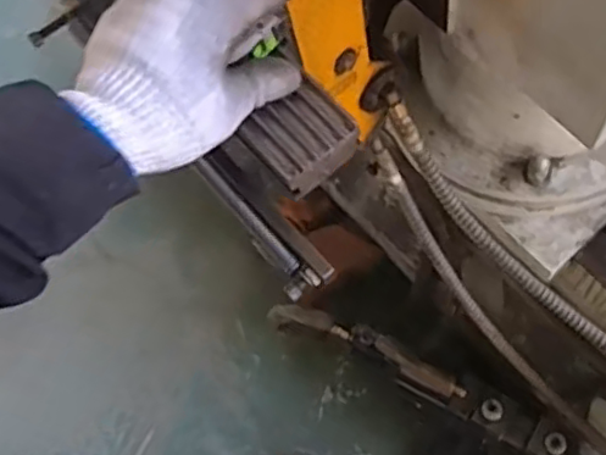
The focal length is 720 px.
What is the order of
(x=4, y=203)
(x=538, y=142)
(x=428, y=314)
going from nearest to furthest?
1. (x=4, y=203)
2. (x=538, y=142)
3. (x=428, y=314)

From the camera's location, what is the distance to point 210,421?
153.8 cm

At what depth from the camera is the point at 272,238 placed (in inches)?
20.10

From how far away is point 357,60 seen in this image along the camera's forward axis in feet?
2.272

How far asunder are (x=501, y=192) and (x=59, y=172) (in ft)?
1.904

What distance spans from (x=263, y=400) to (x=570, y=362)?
63.7cm

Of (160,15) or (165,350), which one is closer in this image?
(160,15)

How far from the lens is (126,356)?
1.609 metres

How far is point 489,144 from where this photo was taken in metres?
0.875

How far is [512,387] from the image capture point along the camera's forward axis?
1.279m

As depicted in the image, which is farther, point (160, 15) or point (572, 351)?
point (572, 351)

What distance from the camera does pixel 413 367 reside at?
123.8 centimetres

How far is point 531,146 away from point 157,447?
104.9 cm

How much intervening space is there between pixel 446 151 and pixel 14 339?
111.5 cm

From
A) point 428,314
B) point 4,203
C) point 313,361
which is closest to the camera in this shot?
point 4,203

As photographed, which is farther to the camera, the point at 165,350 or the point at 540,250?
the point at 165,350

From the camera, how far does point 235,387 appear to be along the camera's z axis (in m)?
1.546

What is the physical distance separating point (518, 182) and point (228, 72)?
0.492 metres

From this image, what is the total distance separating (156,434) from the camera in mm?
1547

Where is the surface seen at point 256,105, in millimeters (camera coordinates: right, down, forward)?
(-29, -84, 507)

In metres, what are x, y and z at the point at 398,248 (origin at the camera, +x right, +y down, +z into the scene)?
(0.188, 0.040, 1.375)

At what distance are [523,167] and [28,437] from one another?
118.9 cm

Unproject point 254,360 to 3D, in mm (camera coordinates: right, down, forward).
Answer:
(-94, 280, 1548)
